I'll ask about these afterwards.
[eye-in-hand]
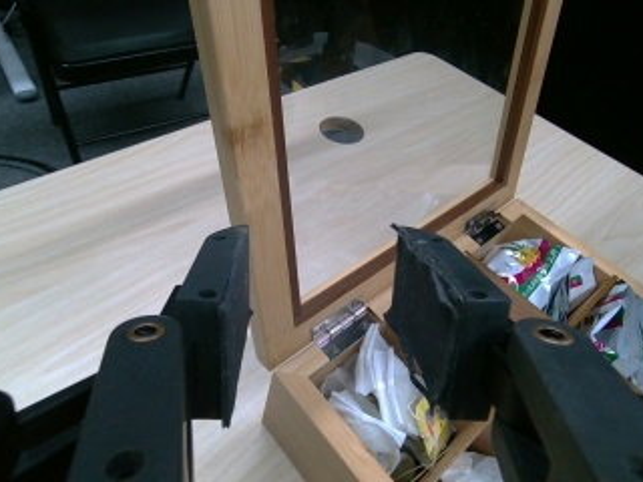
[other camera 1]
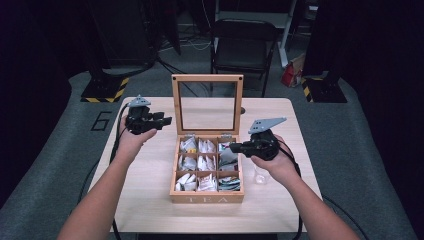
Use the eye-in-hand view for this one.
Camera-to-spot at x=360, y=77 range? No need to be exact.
182 mm
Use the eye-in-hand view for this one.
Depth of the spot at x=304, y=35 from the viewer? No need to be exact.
150 mm
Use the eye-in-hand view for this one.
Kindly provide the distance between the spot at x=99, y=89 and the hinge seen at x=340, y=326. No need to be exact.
1569 mm
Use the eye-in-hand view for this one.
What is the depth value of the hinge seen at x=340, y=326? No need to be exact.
234 mm
